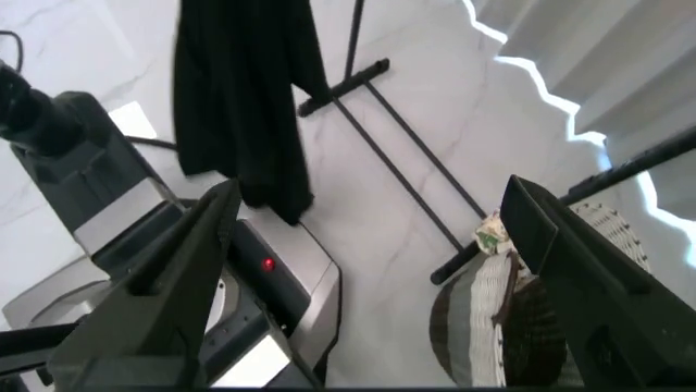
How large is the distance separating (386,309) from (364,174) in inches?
17.24

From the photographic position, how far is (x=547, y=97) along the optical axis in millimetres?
1335

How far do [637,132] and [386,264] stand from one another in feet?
2.940

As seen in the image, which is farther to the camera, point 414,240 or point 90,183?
point 414,240

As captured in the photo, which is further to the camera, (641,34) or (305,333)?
(641,34)

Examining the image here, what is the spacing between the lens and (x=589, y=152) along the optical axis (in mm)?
1292

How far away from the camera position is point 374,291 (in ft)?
3.481

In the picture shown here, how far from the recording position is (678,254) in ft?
3.940

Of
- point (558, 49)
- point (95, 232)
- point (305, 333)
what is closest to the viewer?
point (95, 232)

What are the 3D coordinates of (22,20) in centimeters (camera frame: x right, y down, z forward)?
(-113.3, -61.4, 120.6)

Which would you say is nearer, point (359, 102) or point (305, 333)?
point (305, 333)

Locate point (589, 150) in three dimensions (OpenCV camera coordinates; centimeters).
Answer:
(90.7, -17.0, 129.7)

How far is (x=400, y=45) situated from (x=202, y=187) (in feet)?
3.023

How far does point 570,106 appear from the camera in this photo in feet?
4.264

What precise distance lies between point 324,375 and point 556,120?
4.005 ft

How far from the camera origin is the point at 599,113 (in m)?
1.146

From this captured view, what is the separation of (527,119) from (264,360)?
127.7 centimetres

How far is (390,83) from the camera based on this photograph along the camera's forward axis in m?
1.323

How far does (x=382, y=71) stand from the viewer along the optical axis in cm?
132.5

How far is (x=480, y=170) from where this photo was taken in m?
1.243

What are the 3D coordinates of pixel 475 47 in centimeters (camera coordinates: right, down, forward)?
(52.4, -60.5, 141.9)

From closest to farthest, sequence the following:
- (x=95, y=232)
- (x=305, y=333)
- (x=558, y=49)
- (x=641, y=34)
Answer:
(x=95, y=232), (x=305, y=333), (x=641, y=34), (x=558, y=49)

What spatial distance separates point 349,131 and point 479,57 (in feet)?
2.103
